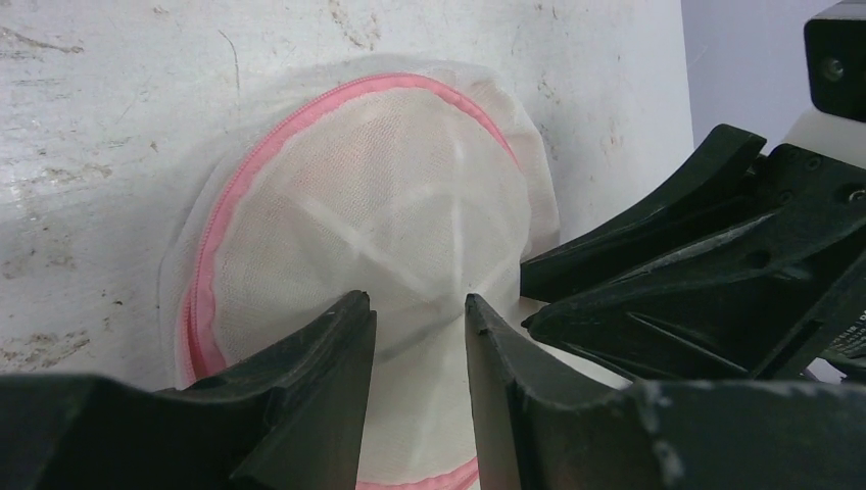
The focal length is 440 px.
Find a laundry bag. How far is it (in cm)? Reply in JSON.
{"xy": [386, 199], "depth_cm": 14.5}
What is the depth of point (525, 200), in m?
0.194
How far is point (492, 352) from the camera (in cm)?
9.3
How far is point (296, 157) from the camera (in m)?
0.133
